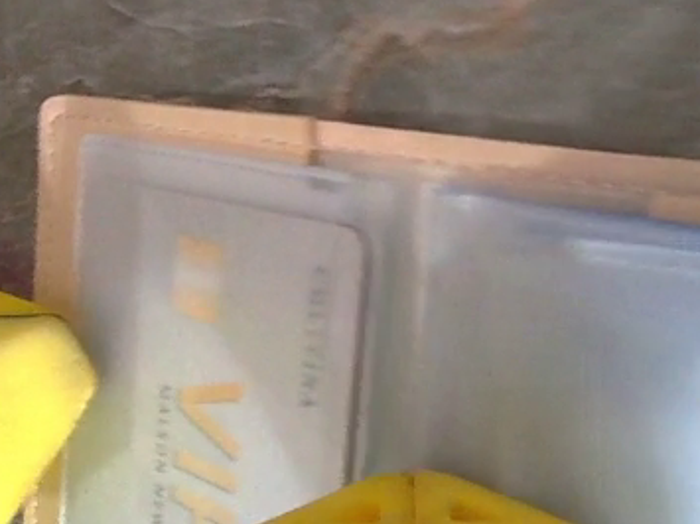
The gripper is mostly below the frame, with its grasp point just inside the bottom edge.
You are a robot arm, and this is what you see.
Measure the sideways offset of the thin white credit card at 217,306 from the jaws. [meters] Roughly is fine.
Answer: Something like 0.03 meters to the left.
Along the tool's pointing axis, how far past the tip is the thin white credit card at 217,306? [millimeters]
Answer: Around 22 millimeters forward.
